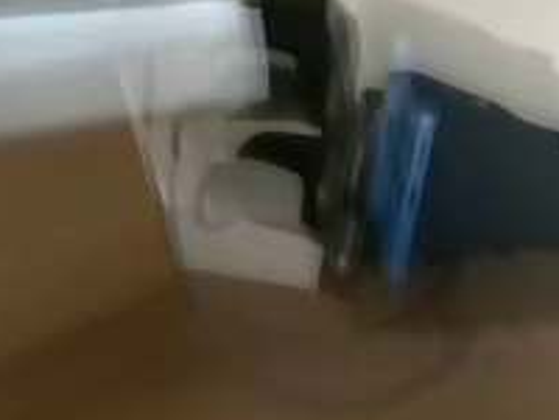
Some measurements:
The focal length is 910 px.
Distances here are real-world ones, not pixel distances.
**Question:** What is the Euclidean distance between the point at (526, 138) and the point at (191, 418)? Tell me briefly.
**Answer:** Looks like 43.3cm.

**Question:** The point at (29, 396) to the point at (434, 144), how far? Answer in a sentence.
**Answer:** It's about 59.0cm.

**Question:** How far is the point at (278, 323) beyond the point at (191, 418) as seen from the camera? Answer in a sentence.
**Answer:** It's 12.5cm farther away.

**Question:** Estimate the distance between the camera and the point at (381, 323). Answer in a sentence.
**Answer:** The point at (381, 323) sits about 78.9cm away.

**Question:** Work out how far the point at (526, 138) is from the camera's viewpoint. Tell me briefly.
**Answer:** Looks like 37.0cm.

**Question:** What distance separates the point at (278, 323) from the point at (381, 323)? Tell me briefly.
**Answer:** Around 10.5cm.

